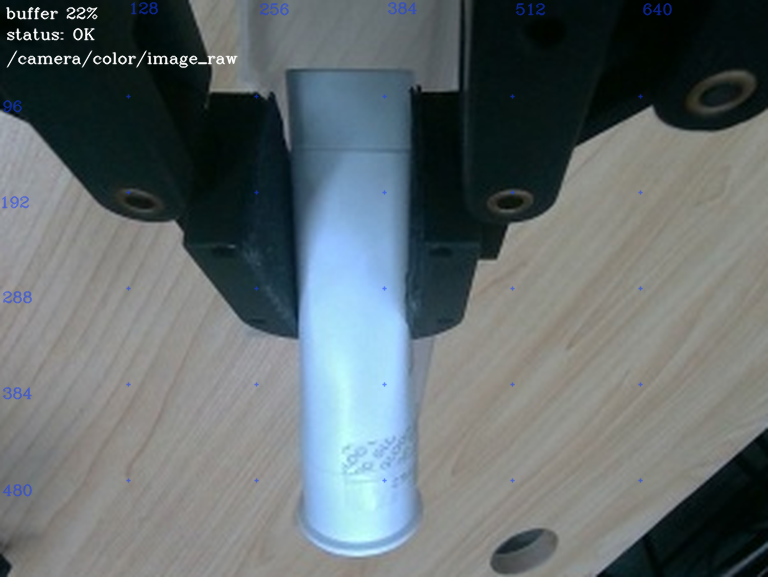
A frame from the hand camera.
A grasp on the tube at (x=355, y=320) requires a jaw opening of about 0.020 m.
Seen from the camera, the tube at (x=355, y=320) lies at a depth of 0.099 m.
